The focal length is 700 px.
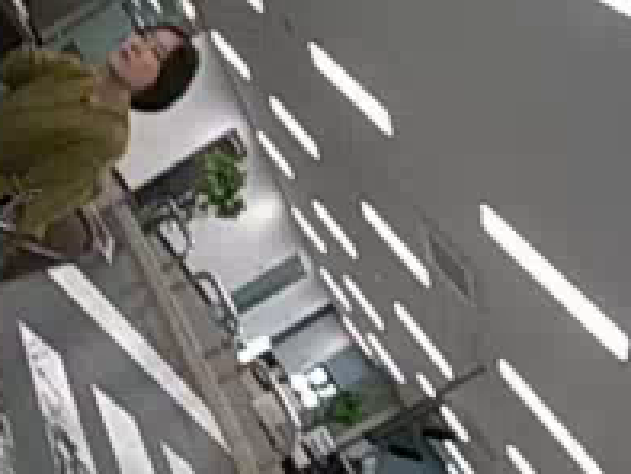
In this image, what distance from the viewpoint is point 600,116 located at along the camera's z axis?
3391 millimetres

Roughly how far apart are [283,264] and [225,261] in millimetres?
720

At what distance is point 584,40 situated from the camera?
10.481 ft

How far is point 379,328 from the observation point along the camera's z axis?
9008mm

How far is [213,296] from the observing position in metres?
8.594

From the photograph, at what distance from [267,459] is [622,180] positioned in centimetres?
495.9

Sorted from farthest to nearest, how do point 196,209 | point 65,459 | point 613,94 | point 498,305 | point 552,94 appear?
point 196,209 > point 498,305 > point 552,94 > point 613,94 > point 65,459

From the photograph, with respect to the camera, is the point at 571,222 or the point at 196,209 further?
the point at 196,209

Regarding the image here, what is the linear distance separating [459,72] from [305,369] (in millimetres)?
5356

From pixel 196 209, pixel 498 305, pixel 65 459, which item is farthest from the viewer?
pixel 196 209

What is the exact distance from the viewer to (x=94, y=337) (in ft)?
14.748

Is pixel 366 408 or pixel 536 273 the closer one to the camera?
pixel 536 273

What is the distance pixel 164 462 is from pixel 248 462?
9.087ft

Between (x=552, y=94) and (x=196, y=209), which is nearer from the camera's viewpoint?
(x=552, y=94)

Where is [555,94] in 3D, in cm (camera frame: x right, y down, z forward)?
(112.8, -69.1, 361.8)

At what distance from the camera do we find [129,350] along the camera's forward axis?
5300 mm

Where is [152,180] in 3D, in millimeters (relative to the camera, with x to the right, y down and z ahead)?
(-2027, -695, 8407)

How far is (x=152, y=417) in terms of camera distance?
4.720 m

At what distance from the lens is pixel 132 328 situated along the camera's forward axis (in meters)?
5.961

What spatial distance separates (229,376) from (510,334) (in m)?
3.162

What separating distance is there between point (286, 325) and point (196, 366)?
1.855 metres

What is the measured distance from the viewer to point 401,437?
7.049 metres

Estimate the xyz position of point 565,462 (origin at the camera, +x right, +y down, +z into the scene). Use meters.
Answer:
(2.237, 2.080, 6.958)
